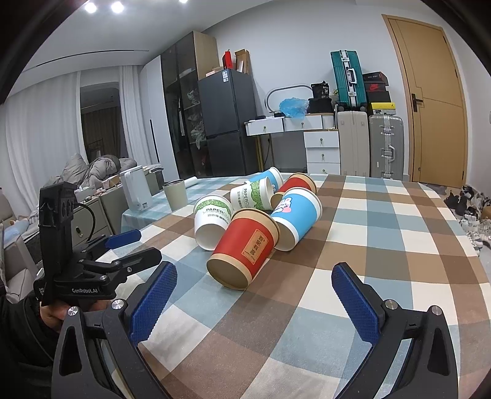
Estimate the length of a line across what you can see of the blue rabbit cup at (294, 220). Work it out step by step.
Actual span: about 6.1 cm
Edges: (277, 205), (307, 231)
Span in pixels = sqrt((307 - 277)^2 + (231 - 205)^2) = 40 px
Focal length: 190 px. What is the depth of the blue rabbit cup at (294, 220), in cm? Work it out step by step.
Depth = focal length * actual span / span in pixels = 190 * 6.1 / 40 = 29.0 cm
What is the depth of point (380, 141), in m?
1.837
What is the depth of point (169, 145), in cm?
295.2
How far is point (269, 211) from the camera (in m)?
0.417
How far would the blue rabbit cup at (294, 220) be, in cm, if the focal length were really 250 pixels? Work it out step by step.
Depth = focal length * actual span / span in pixels = 250 * 6.1 / 40 = 38.1 cm
